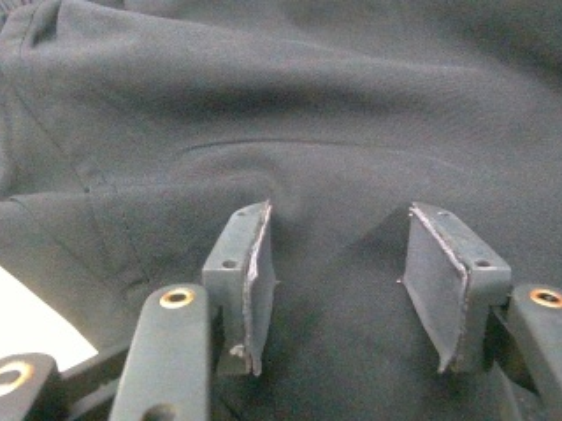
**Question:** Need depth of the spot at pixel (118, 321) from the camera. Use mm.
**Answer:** 113 mm

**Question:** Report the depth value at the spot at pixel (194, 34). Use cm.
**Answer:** 16.5 cm

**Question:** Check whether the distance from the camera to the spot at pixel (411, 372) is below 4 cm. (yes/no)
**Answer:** no

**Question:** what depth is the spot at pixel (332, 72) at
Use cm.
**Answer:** 14.0 cm

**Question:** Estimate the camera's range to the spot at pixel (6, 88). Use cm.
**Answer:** 16.6 cm

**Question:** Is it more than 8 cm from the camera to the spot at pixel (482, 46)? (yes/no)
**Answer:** yes

